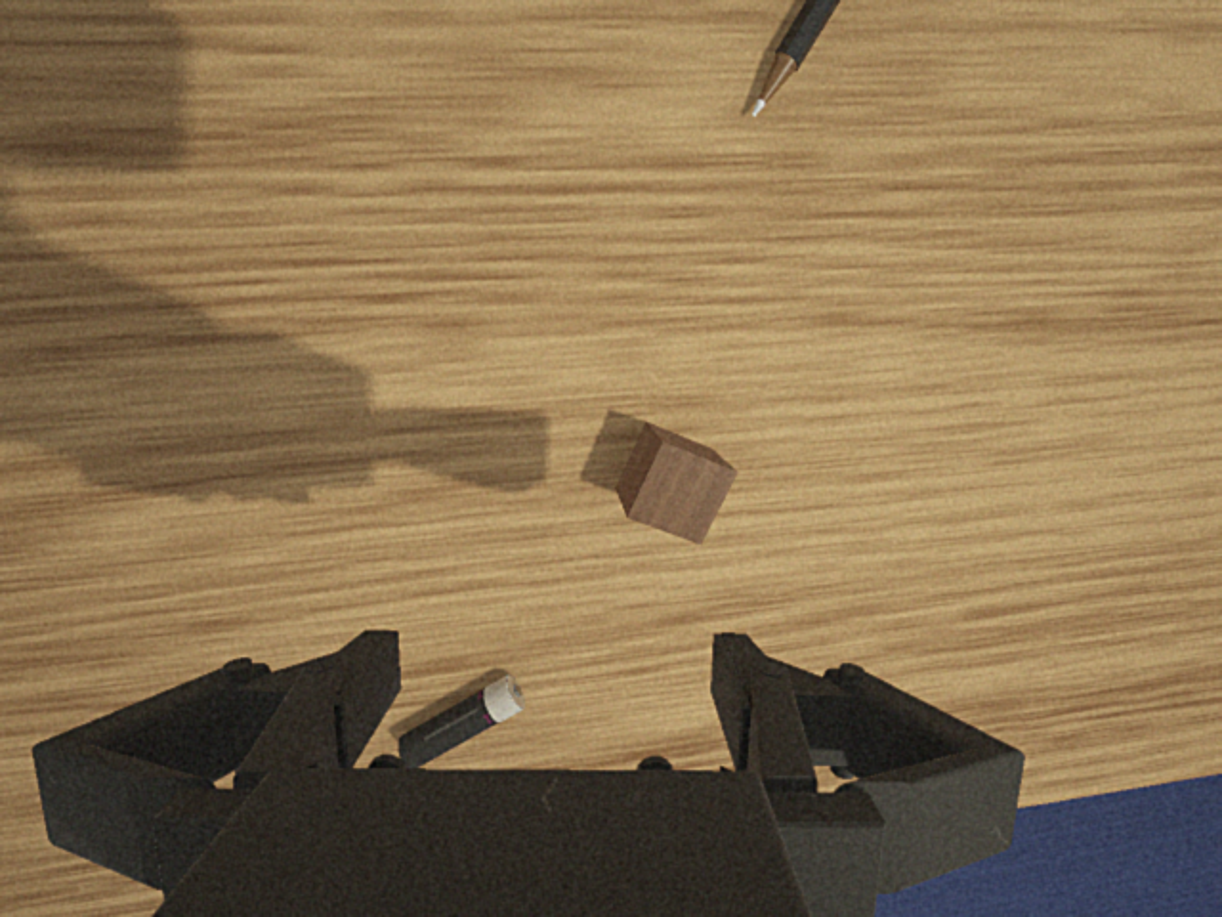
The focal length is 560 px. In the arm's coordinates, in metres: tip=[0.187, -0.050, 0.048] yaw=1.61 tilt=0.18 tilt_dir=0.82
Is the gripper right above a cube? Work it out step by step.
Cube: at (674, 484)
Going straight down, the gripper lands at: (547, 509)
Offset right in the image ~ 0.041 m
Offset up in the image ~ 0.018 m
Image right, in the arm's axes = (cos(yaw), sin(yaw)) = (cos(1.61), sin(1.61)) = (-0.039, 0.999)
Image up, in the arm's axes = (-sin(yaw), cos(yaw)) = (-0.999, -0.039)
Move = offset right * image right + offset up * image up = 0.041 * (-0.039, 0.999) + 0.018 * (-0.999, -0.039) = (-0.020, 0.040) m
Target = tip + move = (0.187, -0.050) + (-0.020, 0.040) = (0.167, -0.010) m
Length of the move = sqrt((-0.020)**2 + 0.040**2) = 0.045 m
Lined up (within 0.02 m)? 0.045 >= 0.02, so no
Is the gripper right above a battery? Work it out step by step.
Battery: at (461, 723)
Going straight down, the gripper lands at: (547, 509)
Offset right in the image ~ -0.035 m
Offset up in the image ~ -0.083 m
Image right, in the arm's axes = (cos(yaw), sin(yaw)) = (cos(1.61), sin(1.61)) = (-0.039, 0.999)
Image up, in the arm's axes = (-sin(yaw), cos(yaw)) = (-0.999, -0.039)
Move = offset right * image right + offset up * image up = -0.035 * (-0.039, 0.999) + (-0.083) * (-0.999, -0.039) = (0.084, -0.032) m
Target = tip + move = (0.187, -0.050) + (0.084, -0.032) = (0.271, -0.082) m
Length of the move = sqrt(0.084**2 + (-0.032)**2) = 0.090 m
Lined up (within 0.02 m)? 0.090 >= 0.02, so no
